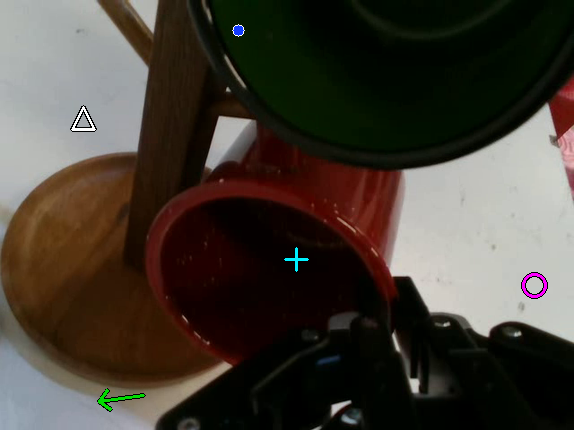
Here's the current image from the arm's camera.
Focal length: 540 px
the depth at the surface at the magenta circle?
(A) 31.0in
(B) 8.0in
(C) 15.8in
C
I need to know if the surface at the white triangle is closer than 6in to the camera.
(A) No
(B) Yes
A
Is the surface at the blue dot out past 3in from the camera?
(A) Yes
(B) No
A
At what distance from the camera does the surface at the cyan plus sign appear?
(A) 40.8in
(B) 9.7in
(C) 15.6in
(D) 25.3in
B
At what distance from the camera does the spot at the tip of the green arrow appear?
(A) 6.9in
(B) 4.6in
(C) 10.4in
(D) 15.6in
C
